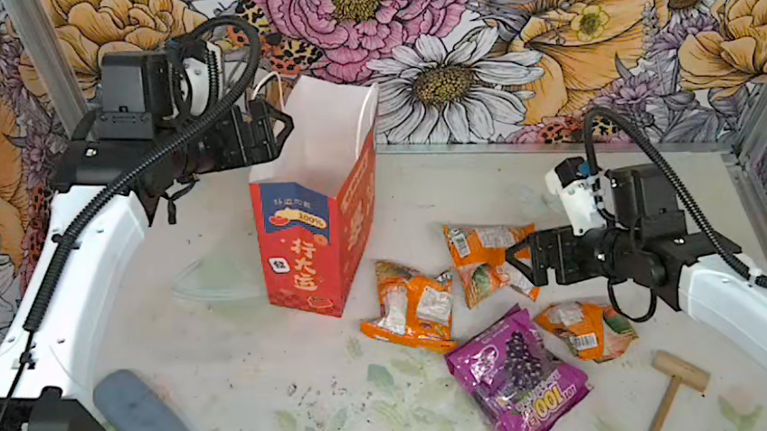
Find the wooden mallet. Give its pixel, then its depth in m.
(681, 371), 0.942 m
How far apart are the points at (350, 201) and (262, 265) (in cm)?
17.3
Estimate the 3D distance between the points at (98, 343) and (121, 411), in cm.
44.6
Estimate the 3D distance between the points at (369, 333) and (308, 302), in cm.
10.3
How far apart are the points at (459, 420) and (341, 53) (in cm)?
60.1
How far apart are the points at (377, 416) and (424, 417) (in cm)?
6.3
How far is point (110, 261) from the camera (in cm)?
54.0
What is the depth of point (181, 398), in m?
0.938
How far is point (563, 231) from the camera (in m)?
0.806
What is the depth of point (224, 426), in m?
0.910
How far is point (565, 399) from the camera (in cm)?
86.6
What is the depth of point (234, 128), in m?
0.708
